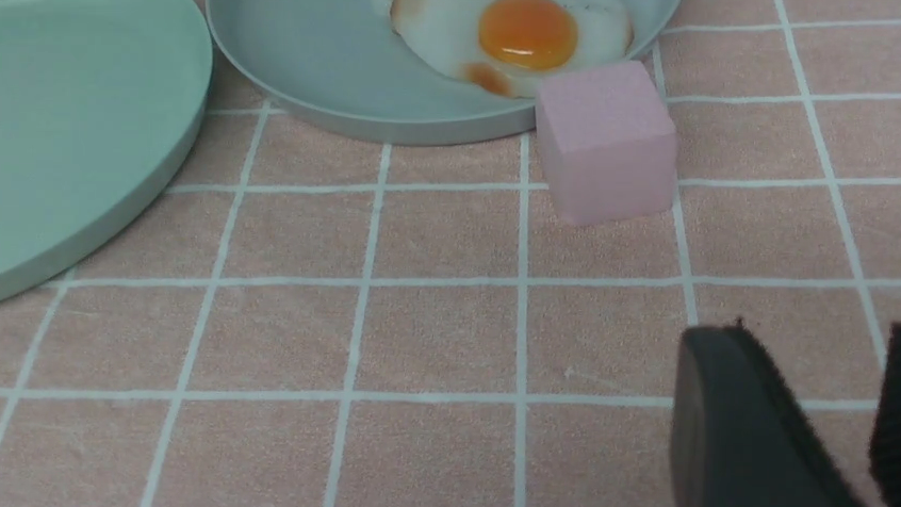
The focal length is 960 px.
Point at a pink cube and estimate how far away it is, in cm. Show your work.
Position in the image: (607, 129)
Endpoints: (594, 68), (620, 218)
Apparent size = √((620 − 594)² + (218 − 68)²) = 152 px
True size ≈ 4.7 cm
Depth = focal length × true size / apparent size = 960 × 4.7 / 152 = 29.7 cm
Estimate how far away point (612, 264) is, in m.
0.289
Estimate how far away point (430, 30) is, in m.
0.355
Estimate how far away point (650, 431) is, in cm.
24.9
